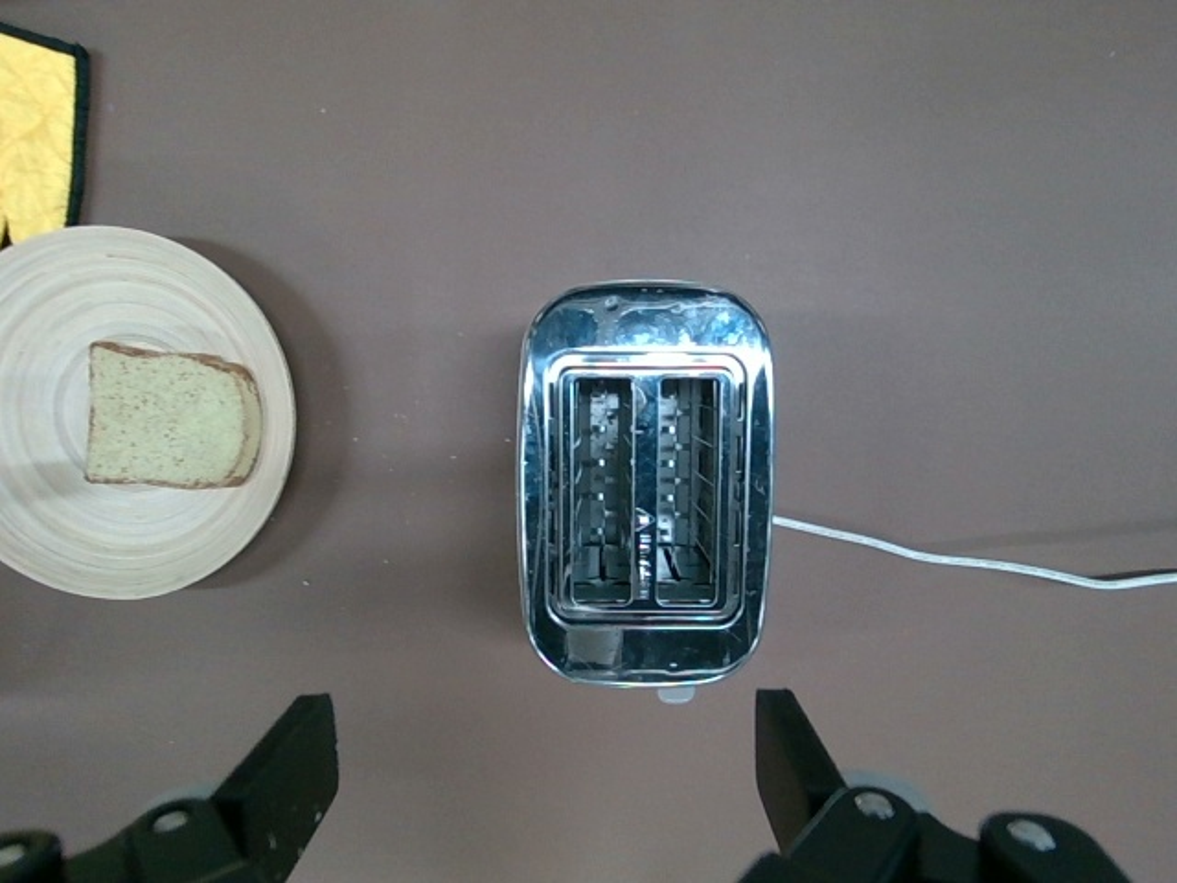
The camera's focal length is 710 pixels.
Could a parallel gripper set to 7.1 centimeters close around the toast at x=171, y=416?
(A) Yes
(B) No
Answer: B
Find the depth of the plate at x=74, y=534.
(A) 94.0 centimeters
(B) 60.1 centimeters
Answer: B
